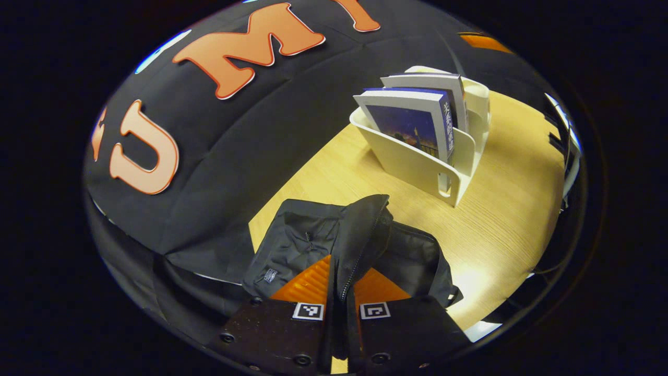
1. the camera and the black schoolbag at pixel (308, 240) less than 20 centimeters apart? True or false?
false
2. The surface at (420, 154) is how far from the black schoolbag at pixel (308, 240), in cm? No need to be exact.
29 centimeters
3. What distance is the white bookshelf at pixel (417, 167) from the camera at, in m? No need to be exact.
0.28 meters
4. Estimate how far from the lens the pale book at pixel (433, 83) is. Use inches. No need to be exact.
8 inches
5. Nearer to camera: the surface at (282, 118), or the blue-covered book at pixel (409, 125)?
the blue-covered book at pixel (409, 125)
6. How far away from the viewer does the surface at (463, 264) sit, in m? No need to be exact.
0.22 meters
